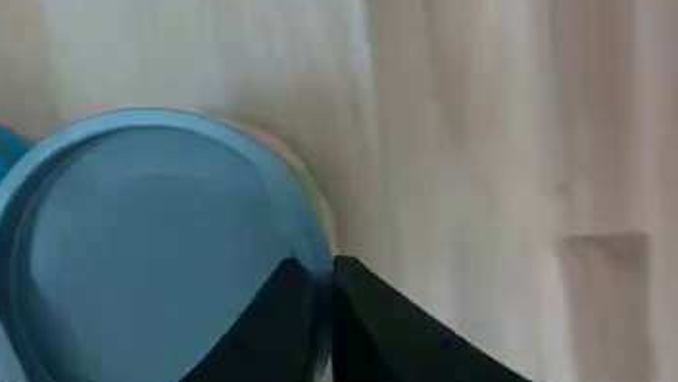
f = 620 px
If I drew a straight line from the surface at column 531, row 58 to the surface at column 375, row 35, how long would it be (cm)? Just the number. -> 7.0
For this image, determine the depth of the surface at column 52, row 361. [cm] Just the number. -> 11.9
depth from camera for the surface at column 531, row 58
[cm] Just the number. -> 28.9
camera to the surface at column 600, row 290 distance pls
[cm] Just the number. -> 31.0
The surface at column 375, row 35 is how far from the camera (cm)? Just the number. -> 29.6
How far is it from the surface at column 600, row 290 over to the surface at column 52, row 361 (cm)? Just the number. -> 26.2
